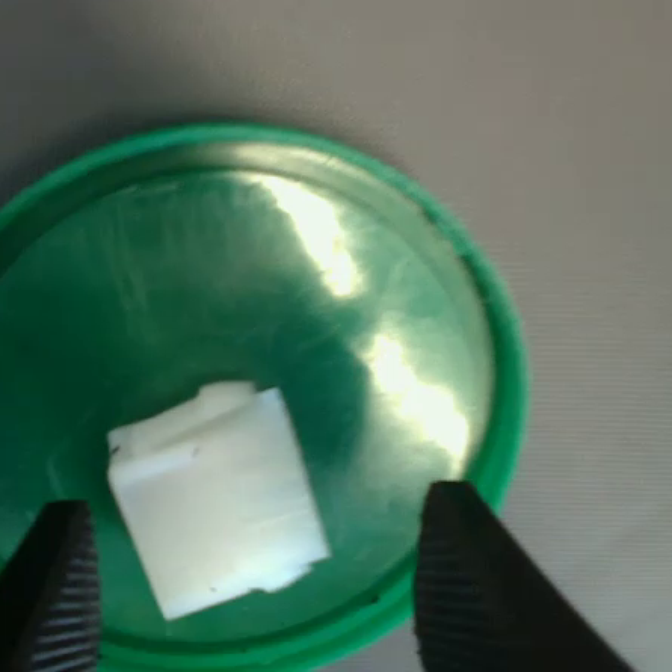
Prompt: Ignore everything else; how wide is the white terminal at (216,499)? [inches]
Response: approximately 1.0 inches

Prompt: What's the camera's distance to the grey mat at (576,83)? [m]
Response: approximately 0.122 meters

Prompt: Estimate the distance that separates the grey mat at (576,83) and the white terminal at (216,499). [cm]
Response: approximately 7.3 centimeters

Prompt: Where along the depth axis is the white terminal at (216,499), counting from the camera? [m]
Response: approximately 0.126 meters

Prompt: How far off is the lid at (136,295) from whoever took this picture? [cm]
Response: approximately 12.4 centimeters

